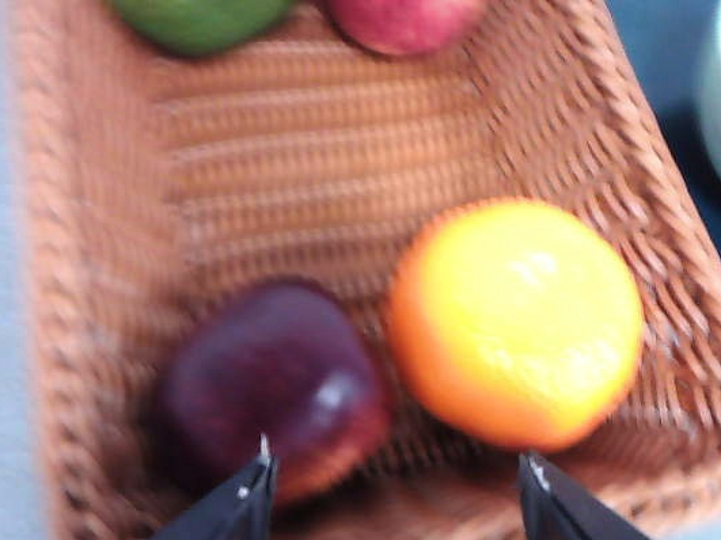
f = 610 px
Tell me the width of the dark red apple @ (281,369) in the real world.
a) 229 millimeters b) 60 millimeters c) 450 millimeters d) 117 millimeters
b
How far back from the lens is the lime-like green fruit?
a) 119 millimeters b) 63 millimeters c) 225 millimeters d) 33 millimeters
c
Before I do anything, I need to know how wide the orange is.
a) 77 millimeters b) 790 millimeters c) 364 millimeters d) 168 millimeters
a
